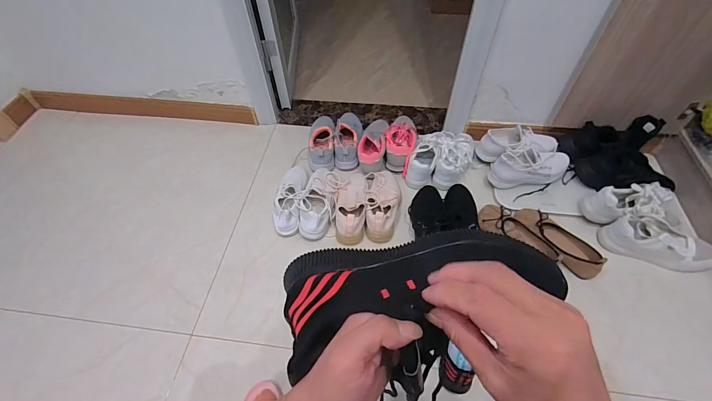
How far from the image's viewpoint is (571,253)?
86.0 cm

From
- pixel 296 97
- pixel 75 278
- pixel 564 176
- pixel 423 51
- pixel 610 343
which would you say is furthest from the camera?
pixel 423 51

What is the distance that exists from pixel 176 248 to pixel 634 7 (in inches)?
51.64

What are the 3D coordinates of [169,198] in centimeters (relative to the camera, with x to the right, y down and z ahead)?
(-60.5, -0.8, 110.0)

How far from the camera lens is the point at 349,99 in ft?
4.447

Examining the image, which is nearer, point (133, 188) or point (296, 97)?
point (133, 188)

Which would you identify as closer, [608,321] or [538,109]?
[608,321]

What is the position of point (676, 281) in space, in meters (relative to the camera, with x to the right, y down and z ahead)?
(0.807, 0.205, 0.859)

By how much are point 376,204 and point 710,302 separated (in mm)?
851

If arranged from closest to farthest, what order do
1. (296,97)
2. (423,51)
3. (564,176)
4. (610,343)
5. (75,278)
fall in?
(610,343) < (75,278) < (564,176) < (296,97) < (423,51)

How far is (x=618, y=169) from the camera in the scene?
0.956 metres

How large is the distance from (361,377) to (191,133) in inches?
47.22

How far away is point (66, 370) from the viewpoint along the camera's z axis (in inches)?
30.62

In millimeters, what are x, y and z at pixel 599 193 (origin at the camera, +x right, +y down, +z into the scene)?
(670, -20, 935)

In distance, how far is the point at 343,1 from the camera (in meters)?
1.894

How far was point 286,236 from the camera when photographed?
38.36 inches

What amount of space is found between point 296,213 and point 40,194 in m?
0.852

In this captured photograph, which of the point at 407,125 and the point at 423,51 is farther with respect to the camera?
the point at 423,51

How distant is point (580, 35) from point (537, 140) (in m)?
0.296

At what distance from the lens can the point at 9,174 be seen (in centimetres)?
112.7

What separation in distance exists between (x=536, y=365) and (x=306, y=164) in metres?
1.002

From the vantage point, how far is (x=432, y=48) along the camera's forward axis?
1.622m

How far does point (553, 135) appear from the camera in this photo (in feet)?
3.518
